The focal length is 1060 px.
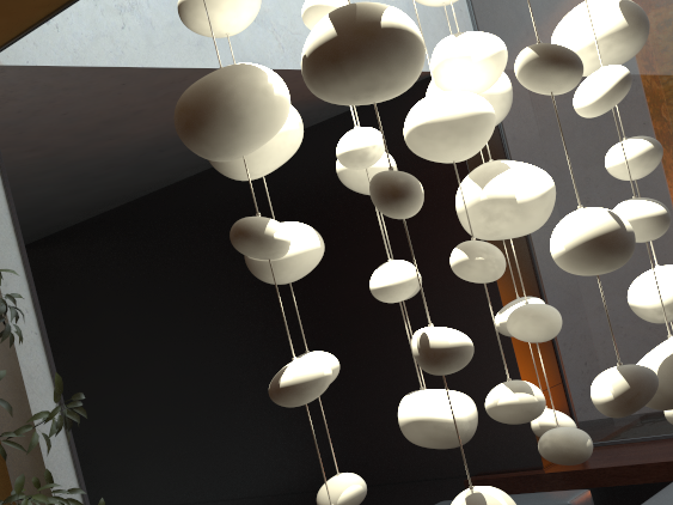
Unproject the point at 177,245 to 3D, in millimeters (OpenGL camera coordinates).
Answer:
(-1188, 47, -7927)

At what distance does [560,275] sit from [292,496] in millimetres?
2534

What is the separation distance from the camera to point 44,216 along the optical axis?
25.8 feet

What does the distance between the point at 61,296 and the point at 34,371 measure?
5.26 meters

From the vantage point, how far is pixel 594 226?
1234 millimetres

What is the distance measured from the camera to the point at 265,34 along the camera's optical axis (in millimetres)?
5185

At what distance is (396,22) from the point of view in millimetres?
1223

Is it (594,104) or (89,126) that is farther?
(89,126)

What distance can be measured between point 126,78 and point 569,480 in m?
3.28

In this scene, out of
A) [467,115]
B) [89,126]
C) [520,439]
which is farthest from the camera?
[520,439]

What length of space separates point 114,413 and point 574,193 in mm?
4336

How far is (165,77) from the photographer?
15.8 feet

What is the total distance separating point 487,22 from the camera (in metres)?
6.59

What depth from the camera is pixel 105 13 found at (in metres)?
4.46

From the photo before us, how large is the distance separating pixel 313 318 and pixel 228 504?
178cm

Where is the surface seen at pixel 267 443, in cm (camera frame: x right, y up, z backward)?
(-50, -138, -758)

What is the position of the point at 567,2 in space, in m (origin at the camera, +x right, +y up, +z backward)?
(1.34, 1.44, -6.25)

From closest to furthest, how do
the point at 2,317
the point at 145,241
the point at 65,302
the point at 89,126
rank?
the point at 2,317 → the point at 89,126 → the point at 145,241 → the point at 65,302

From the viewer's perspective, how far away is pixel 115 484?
346 inches

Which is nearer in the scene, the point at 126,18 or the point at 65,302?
the point at 126,18

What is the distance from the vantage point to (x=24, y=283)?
12.7 feet

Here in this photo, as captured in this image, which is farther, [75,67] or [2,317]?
[75,67]

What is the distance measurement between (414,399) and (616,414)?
33 centimetres
